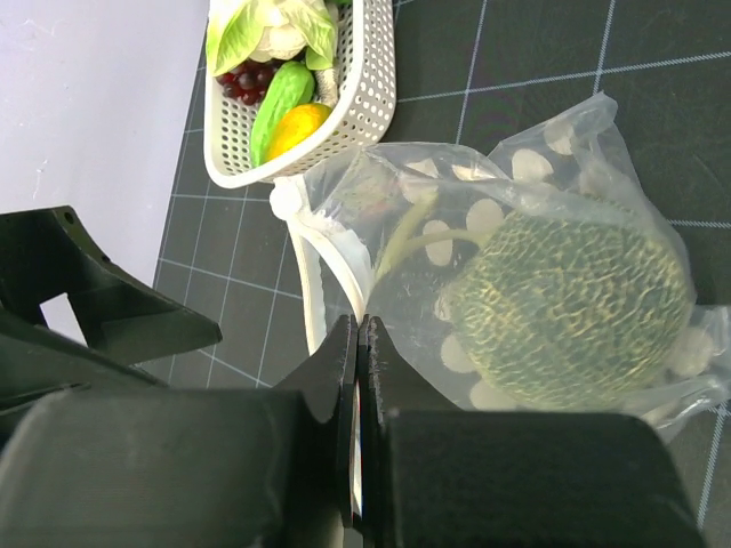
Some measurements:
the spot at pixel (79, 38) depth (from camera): 66.0 centimetres
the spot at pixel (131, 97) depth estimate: 72.1 centimetres
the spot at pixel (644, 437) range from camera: 3.3 centimetres
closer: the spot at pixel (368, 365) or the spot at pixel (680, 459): the spot at pixel (368, 365)
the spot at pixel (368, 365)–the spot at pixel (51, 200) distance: 74.9 centimetres
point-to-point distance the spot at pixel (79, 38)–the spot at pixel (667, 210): 79.1 centimetres
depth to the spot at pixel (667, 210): 28.4 centimetres
